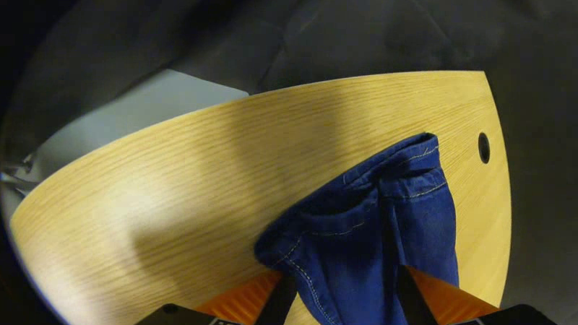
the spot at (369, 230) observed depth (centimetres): 14.3
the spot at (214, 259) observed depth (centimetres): 11.4
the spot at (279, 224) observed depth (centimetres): 12.8
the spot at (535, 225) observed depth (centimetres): 27.0
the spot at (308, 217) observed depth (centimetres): 13.3
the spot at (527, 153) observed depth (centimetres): 26.9
